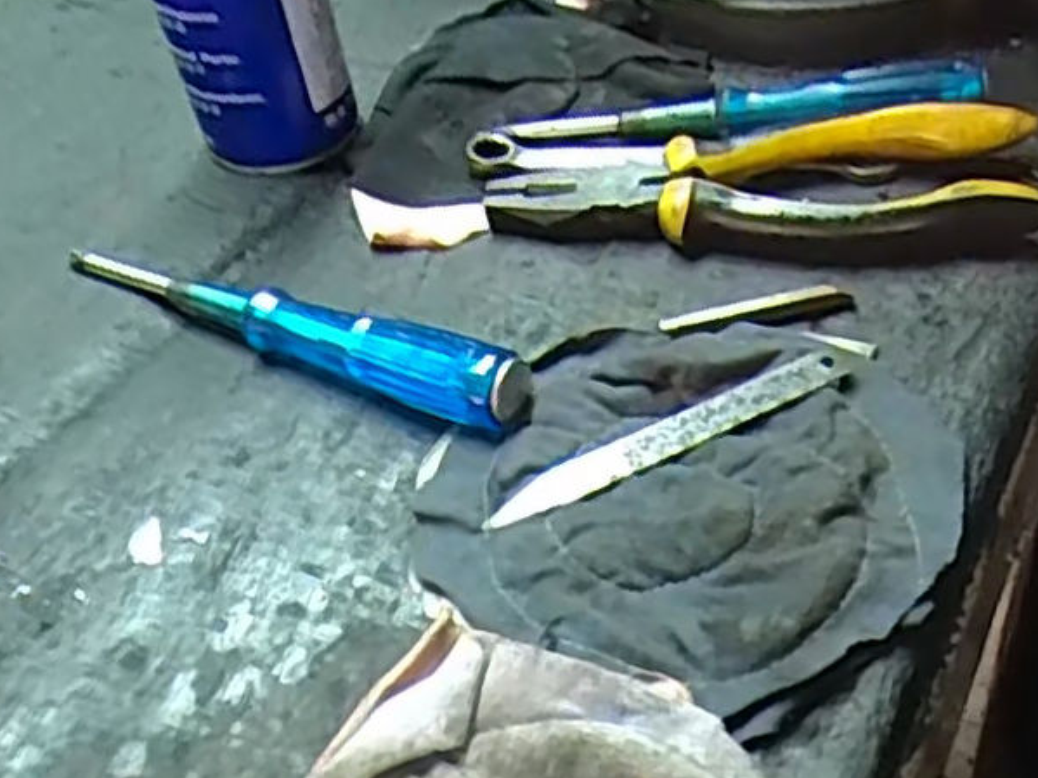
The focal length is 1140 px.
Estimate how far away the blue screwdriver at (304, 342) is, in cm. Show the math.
Edge pixels: (70, 261), (531, 405)
True span parallel to the image plane ≈ 16.4 cm
Span in pixels = sqrt((531 - 70)^2 + (405 - 261)^2) = 483 px
Distance from the camera = focal length * true span / span in pixels = 1140 * 16.4 / 483 = 38.7 cm
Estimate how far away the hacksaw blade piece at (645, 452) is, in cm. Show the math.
Edge pixels: (485, 523), (843, 362)
True span parallel to the image plane ≈ 12.1 cm
Span in pixels = sqrt((843 - 485)^2 + (523 - 362)^2) = 393 px
Distance from the camera = focal length * true span / span in pixels = 1140 * 12.1 / 393 = 35.1 cm
